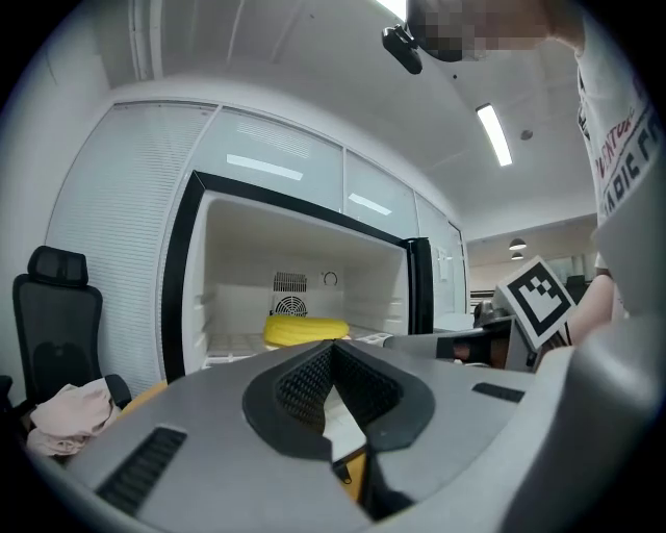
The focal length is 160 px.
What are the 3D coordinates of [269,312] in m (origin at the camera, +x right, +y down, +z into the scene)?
(-0.143, 0.108, 0.326)

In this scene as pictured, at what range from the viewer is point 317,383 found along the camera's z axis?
0.275 feet

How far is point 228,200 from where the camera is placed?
13.7cm

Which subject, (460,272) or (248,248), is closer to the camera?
(248,248)

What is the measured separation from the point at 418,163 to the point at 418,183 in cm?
50.3

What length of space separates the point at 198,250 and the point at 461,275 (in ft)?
11.793

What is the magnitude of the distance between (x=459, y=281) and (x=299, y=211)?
332.1 centimetres

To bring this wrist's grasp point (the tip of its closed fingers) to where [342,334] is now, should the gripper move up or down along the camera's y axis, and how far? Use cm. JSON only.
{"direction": "down", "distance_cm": 5.7}

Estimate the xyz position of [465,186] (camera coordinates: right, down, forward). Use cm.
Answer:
(234.0, -137.4, 212.6)

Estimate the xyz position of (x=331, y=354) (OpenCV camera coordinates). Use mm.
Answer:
(-1, 61, 97)

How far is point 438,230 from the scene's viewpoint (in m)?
2.083

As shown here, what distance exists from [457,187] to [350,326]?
319.5 cm

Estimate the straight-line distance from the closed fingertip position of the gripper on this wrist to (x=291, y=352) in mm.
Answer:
41

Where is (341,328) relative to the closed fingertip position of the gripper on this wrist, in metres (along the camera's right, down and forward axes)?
(0.006, 0.050, 0.132)

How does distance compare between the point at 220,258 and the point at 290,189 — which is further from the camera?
the point at 290,189

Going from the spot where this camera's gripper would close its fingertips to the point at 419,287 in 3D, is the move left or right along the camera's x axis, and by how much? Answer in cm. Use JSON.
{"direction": "right", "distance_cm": 17.1}

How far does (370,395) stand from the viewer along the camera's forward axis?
6.8 cm

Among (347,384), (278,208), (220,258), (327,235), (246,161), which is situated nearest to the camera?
(347,384)

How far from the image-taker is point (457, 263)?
2.468 metres

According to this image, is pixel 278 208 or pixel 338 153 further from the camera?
pixel 338 153

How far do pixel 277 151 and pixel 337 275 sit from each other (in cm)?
101.7

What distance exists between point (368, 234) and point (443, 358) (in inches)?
7.89

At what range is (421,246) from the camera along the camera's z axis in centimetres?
30.8

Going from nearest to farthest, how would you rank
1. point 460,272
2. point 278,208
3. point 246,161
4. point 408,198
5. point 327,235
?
point 278,208 → point 327,235 → point 246,161 → point 408,198 → point 460,272

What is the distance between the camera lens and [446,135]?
4.819 feet

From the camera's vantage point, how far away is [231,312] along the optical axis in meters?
0.280

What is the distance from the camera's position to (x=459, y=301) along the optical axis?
237.2cm
